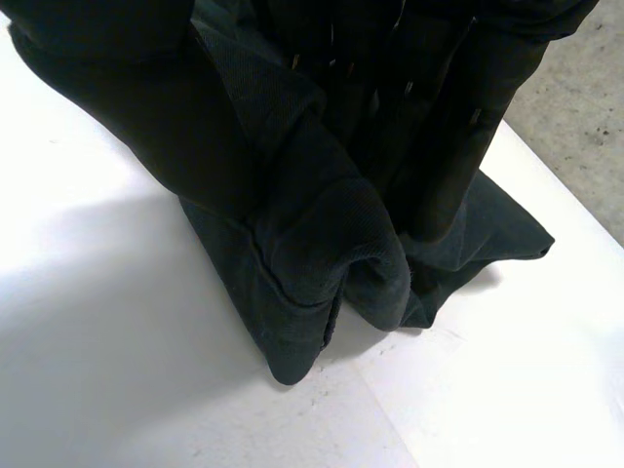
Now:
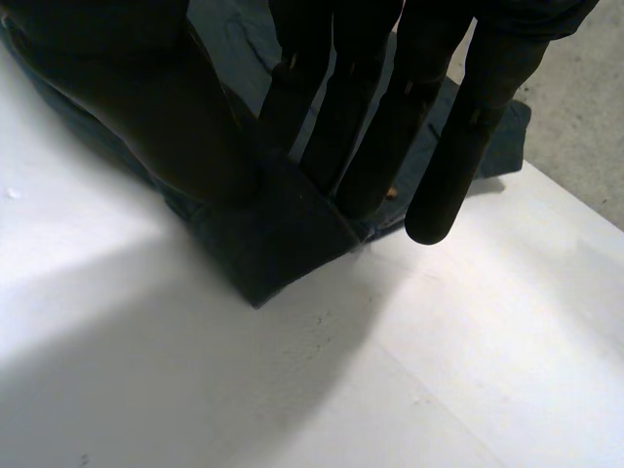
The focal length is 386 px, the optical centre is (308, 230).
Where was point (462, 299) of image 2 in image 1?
[482, 368]
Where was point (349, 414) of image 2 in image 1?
out of view
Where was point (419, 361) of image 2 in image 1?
[419, 437]
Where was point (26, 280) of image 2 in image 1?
[17, 276]
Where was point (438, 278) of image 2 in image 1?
[461, 338]
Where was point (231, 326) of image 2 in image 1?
[222, 363]
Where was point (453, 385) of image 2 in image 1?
out of view
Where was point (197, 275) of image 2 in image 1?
[199, 298]
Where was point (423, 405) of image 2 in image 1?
out of view
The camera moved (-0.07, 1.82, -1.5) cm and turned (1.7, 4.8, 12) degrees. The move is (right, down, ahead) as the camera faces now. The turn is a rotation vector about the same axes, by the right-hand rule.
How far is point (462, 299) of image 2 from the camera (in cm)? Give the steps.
In image 1: (482, 368)
Lens distortion: small
Corrected for the turn = (482, 368) rotated by (-1.7, -4.8, -12) degrees = (471, 341)
Disparity in y = 341 - 299 = 42 px
Pixels from centre = 341 - 230 = 111 px
Depth = (focal length · move down - pixels from centre · move ahead) / disparity = (386 · 1.82 - 111 · (-1.5)) / 42 = (702.52 - (-166.5)) / 42 = 869.02 / 42 = 20.7 cm
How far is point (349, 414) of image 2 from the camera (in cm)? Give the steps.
In image 1: out of view, so can't triangulate
Depth by eye ≈ 12.8 cm
